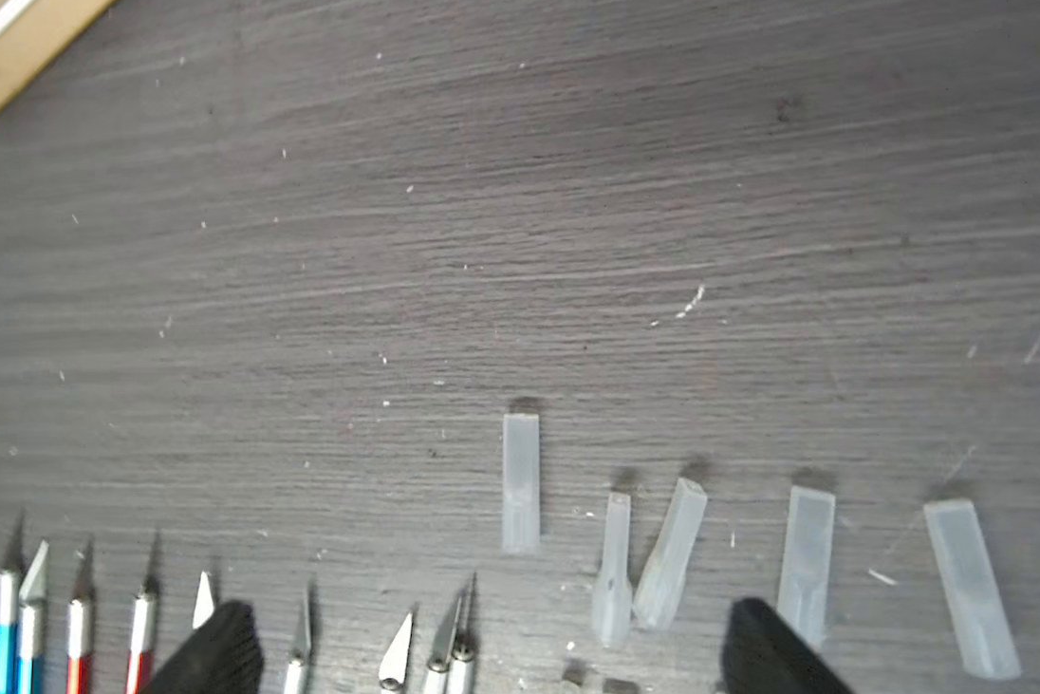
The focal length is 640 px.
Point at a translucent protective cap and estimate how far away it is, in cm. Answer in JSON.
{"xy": [664, 572], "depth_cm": 20.0}
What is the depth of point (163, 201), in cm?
26.4
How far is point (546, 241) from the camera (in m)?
0.21
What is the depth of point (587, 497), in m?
0.21
